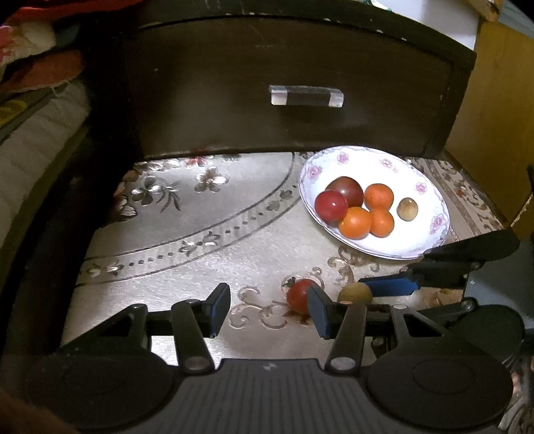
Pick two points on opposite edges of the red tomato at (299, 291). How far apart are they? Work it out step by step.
Actual size ≈ 2.6 cm
Edges: (295, 311), (302, 279)
Size in pixels = √((302 − 295)² + (311 − 279)²) = 33 px
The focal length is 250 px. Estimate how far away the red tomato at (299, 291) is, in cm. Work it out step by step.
Depth = focal length × actual size / size in pixels = 250 × 2.6 / 33 = 19.7 cm
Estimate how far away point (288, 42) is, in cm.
22.3
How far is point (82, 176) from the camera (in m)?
0.242
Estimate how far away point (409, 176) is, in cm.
29.0
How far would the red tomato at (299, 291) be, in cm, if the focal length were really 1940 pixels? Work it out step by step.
Depth = focal length × actual size / size in pixels = 1940 × 2.6 / 33 = 152.8 cm
